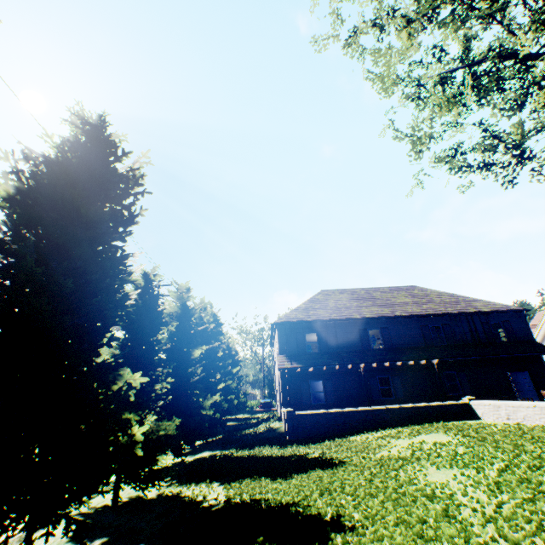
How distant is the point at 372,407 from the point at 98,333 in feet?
45.4

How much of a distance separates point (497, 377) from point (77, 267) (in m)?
26.7

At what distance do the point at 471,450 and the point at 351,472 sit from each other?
3.77 m

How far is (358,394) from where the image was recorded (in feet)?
64.3

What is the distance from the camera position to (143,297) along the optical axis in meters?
12.4

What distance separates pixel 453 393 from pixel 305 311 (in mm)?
12217

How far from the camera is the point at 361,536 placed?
189 inches

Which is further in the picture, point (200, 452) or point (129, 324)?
point (200, 452)

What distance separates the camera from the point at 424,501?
5.53 metres

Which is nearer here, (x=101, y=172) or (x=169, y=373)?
(x=101, y=172)

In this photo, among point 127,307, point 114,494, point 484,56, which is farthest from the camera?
point 484,56

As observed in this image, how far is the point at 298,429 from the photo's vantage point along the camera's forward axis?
14.2m

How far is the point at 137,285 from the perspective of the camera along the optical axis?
41.0ft

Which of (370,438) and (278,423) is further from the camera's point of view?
(278,423)

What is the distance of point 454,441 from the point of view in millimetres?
9898

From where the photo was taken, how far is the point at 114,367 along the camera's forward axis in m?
6.98

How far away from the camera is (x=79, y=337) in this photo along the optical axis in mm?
6387

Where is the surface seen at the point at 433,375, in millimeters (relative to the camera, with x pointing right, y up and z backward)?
(11919, -7683, -20234)

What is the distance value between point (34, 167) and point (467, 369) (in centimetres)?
2700

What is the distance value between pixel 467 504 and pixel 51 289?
31.5 ft

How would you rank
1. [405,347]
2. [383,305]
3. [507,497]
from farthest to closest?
[383,305] > [405,347] > [507,497]

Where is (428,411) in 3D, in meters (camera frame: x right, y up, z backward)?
(8.43, -7.51, -14.70)

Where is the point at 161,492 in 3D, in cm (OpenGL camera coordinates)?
(-434, -859, -1063)
